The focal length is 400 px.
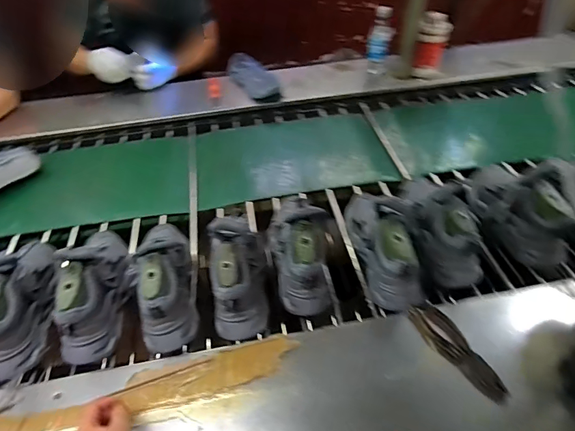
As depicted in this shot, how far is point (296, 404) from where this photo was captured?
24.17 inches

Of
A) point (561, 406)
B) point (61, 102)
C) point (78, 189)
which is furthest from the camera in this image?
point (61, 102)

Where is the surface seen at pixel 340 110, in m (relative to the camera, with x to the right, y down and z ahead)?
(0.182, -0.360, 1.369)

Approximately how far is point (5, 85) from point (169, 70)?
639 mm

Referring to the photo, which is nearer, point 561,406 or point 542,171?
point 561,406

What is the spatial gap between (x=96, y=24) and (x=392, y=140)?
47.38 inches

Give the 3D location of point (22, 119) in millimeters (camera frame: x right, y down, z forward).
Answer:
(-954, -345, 1418)

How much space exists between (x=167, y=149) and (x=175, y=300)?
71.9 centimetres

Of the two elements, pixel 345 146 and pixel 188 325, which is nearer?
pixel 188 325

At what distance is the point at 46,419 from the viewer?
61.4 cm

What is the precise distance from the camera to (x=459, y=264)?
791 mm

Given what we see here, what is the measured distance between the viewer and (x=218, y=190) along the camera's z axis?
108.7 cm

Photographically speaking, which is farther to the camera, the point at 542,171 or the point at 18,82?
the point at 18,82

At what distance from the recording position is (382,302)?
782 mm

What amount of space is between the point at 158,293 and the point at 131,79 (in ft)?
3.56

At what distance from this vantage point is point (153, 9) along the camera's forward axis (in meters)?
1.48

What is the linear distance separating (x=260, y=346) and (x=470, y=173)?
729 millimetres

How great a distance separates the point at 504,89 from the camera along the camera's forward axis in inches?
59.93

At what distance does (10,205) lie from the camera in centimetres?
113.9

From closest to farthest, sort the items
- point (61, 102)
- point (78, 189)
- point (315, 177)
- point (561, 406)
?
point (561, 406), point (315, 177), point (78, 189), point (61, 102)

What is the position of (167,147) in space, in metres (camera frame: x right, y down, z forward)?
(-0.391, -0.222, 1.292)

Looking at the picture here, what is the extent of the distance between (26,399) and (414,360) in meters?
0.65

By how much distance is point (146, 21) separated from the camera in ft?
4.86
